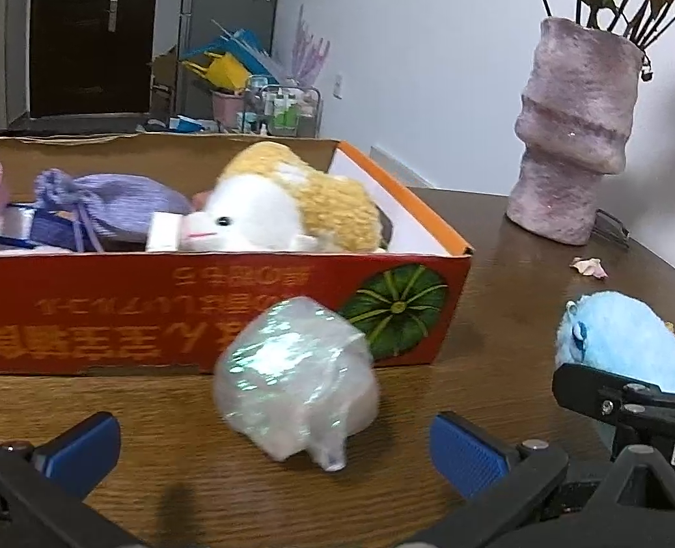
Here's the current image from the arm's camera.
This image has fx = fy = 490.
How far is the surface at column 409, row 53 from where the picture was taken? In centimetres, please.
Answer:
124.0 cm
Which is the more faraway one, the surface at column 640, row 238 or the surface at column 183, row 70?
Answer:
the surface at column 183, row 70
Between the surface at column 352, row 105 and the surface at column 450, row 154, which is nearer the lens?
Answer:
the surface at column 450, row 154
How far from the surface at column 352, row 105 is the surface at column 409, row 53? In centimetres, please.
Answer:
41.1 cm
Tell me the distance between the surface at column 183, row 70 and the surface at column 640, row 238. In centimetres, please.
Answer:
255.4 cm
